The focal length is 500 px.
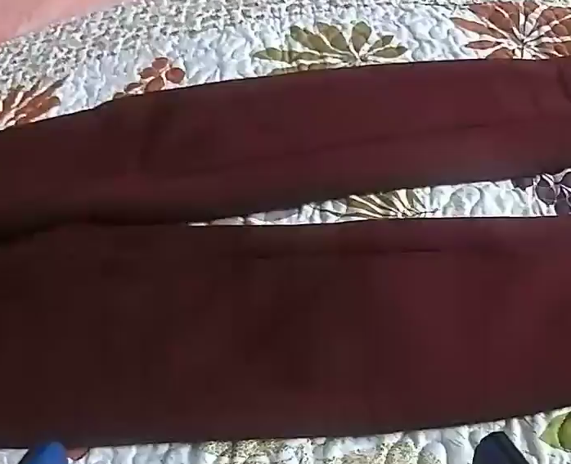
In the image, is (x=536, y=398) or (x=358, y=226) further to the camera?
(x=358, y=226)

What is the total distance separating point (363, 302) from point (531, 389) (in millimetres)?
117

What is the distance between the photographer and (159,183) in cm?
40.2

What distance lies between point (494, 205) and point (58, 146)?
0.399m

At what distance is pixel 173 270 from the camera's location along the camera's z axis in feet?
1.136

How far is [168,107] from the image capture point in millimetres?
460

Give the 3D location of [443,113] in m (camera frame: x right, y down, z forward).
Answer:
(0.131, -0.101, 0.398)

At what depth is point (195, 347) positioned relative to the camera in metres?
0.309

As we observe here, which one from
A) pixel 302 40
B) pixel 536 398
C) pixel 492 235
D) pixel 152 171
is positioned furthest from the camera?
pixel 302 40

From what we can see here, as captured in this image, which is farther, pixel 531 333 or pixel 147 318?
pixel 147 318

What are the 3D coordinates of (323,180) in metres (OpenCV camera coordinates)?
(0.028, -0.039, 0.374)

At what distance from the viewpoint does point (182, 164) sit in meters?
0.411

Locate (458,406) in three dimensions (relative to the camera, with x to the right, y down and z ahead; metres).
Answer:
(0.098, 0.096, 0.258)

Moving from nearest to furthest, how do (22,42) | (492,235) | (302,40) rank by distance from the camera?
(492,235)
(302,40)
(22,42)

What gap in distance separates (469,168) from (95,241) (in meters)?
0.294

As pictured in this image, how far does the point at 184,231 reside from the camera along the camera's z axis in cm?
36.8

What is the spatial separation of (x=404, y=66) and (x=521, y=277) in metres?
0.235

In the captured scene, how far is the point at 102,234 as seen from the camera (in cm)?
37.9

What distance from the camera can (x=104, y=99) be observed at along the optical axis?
495 mm

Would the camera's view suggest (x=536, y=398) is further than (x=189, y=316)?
No

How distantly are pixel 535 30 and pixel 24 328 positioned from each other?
554 millimetres

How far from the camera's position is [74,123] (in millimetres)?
479

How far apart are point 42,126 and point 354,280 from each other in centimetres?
38.0
